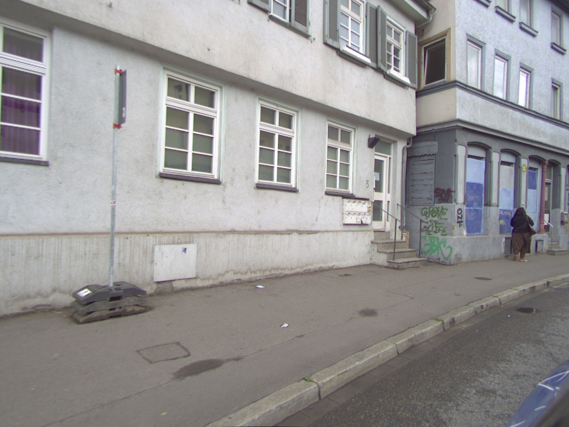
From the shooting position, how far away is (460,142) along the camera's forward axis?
10198mm

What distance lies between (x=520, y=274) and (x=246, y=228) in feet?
22.5

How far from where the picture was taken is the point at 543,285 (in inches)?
318

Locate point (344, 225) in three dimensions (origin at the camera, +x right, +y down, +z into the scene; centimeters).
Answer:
(143, 27, 863)

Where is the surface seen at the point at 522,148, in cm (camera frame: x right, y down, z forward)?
(788, -209, 1215)

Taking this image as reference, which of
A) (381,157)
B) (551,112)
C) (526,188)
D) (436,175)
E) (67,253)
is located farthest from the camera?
(551,112)

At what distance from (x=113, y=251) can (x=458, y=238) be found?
8946 millimetres

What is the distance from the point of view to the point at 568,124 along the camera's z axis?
14.3 metres

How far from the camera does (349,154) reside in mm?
9055

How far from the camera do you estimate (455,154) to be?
1020 centimetres

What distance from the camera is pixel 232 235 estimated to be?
623 cm

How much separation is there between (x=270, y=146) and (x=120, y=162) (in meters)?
3.04

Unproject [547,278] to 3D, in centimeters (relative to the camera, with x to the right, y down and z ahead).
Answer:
(620, 146, 869)

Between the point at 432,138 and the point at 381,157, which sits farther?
the point at 432,138

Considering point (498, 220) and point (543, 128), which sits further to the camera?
point (543, 128)

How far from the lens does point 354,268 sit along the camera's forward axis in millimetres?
8501

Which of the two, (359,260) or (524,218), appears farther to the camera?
(524,218)

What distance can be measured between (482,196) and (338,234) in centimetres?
567

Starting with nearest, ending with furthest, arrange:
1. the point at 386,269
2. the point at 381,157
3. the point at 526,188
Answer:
the point at 386,269 < the point at 381,157 < the point at 526,188

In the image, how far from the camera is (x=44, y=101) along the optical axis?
436 cm

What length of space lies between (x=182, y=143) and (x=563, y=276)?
951 cm

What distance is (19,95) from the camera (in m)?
4.20

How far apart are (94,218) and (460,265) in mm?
8964
